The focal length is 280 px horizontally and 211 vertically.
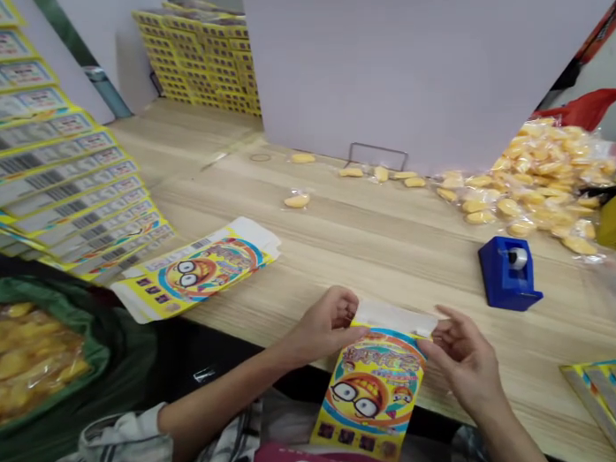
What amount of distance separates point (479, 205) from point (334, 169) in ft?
1.183

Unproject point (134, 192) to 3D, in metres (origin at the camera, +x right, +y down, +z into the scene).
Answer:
(-0.250, -0.077, 0.456)

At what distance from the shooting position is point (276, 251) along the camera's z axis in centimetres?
51.0

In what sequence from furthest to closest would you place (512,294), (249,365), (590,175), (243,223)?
(590,175) > (243,223) > (512,294) > (249,365)

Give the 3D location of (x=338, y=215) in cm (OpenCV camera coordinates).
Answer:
(6.8, -4.5, 57.7)

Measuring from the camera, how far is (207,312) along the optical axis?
17.41 inches

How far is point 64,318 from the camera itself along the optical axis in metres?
0.755

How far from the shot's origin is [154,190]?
0.661m

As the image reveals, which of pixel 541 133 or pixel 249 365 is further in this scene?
pixel 541 133

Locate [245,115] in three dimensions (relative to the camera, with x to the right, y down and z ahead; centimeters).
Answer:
(-19.5, -50.2, 94.2)

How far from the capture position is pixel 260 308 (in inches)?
17.21

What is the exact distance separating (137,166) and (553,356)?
708 millimetres

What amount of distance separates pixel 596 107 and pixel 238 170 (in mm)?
1293

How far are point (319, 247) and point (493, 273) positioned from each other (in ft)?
1.002

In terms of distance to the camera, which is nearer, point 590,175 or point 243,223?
point 243,223

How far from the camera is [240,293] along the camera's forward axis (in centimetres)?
46.4

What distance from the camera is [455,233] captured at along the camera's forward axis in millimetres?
527

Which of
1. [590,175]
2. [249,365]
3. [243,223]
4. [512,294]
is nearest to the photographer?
[249,365]

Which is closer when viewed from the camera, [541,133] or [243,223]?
[243,223]

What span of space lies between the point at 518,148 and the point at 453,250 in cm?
41.9

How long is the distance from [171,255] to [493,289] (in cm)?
53.7

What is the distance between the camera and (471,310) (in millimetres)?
413

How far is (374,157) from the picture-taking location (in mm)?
673
